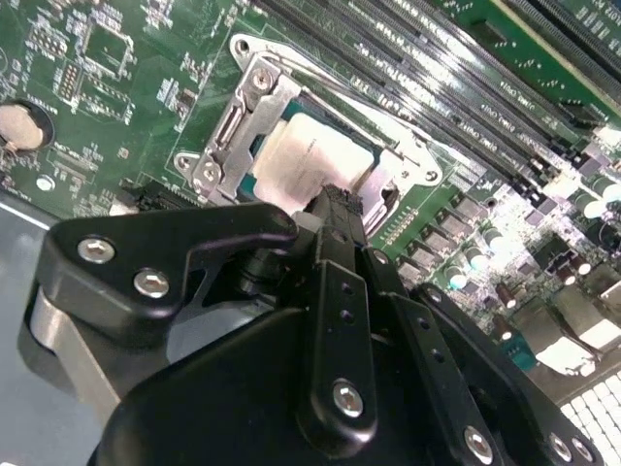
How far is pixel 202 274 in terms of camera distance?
96 mm

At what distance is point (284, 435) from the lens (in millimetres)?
59

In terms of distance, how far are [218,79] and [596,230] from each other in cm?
18.0

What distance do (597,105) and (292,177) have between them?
11.0cm

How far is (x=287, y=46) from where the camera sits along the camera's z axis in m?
0.14

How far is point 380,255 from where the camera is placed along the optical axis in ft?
0.42

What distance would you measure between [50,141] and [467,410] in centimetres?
19.0

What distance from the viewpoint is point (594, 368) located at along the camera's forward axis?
181mm

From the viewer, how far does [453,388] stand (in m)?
0.08

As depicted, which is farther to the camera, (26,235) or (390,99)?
(26,235)

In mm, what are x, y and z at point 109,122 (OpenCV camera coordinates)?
(-86, -47, 165)

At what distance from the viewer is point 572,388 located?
185 millimetres

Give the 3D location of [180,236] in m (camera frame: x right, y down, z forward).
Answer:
(-0.028, 0.001, 0.084)

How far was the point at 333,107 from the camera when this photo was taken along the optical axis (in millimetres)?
154

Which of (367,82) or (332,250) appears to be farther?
(367,82)

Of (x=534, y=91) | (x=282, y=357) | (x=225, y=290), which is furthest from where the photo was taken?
(x=534, y=91)

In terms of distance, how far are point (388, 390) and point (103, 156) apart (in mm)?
159

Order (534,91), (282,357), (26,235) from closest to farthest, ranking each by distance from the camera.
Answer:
(282,357) < (534,91) < (26,235)

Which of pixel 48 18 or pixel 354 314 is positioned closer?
pixel 354 314

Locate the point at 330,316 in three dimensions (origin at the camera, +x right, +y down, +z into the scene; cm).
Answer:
(0.4, 1.7, 7.9)

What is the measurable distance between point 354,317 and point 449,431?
2.8cm

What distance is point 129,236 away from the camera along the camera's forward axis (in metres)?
0.08

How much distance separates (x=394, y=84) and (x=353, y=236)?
6.4 centimetres
